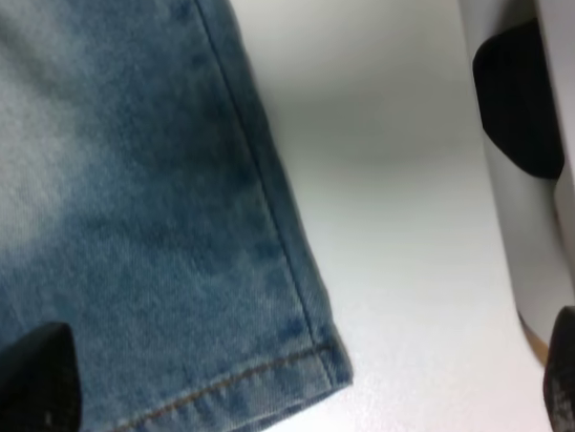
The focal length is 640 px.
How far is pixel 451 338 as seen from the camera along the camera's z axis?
189mm

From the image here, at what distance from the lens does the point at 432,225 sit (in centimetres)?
18.7

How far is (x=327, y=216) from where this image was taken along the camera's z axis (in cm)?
19.1

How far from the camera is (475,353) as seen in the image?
189 mm

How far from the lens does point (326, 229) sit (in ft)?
0.63

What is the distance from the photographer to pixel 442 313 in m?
0.19

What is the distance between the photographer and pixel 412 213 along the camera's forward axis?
0.615ft

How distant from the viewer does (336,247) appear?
0.19 meters
